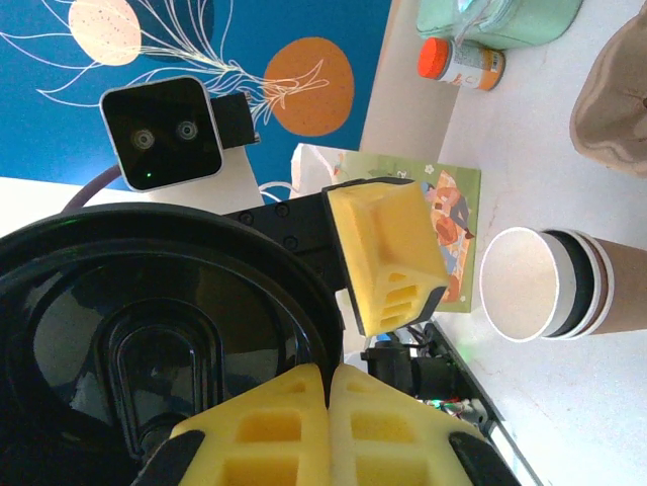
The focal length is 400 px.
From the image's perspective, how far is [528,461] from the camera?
44.2cm

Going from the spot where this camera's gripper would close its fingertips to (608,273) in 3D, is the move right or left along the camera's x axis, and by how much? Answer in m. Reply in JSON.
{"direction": "right", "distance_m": 0.196}

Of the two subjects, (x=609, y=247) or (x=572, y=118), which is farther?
(x=572, y=118)

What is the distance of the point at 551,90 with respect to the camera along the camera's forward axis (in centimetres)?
46.1

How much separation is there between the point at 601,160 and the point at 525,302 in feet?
0.40

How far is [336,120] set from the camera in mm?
712

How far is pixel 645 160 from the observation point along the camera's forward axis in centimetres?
26.0

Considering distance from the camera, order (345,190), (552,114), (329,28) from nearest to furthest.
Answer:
1. (345,190)
2. (552,114)
3. (329,28)

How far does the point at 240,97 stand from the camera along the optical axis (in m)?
0.17

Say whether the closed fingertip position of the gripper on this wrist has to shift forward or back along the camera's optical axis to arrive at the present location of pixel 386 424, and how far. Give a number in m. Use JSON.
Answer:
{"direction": "back", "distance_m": 0.022}

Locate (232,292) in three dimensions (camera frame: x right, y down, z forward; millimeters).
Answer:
(-21, 11, 92)

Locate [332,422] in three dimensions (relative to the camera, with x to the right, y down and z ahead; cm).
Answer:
(0.2, 3.0, 6.6)

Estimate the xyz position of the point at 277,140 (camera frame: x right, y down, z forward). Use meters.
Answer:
(-0.079, -0.183, 0.709)

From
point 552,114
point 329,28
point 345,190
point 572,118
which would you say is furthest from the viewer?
point 329,28

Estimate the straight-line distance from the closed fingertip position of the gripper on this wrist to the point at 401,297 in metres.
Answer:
0.04

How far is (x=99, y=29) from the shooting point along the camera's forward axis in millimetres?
592

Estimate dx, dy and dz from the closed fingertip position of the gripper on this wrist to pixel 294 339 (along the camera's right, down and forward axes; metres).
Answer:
(-0.008, -0.010, 0.003)

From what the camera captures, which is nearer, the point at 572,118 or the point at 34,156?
the point at 572,118

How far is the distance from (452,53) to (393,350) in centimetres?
41.0

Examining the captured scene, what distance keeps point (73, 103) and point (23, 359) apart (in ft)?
2.23

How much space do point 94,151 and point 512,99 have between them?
65.3 cm

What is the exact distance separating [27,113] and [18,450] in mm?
702

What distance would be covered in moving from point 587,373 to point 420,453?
416 mm

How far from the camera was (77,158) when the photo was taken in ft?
2.18

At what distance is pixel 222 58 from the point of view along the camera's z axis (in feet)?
2.09

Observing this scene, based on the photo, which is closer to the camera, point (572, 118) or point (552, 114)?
point (572, 118)

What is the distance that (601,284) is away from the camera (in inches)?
10.56
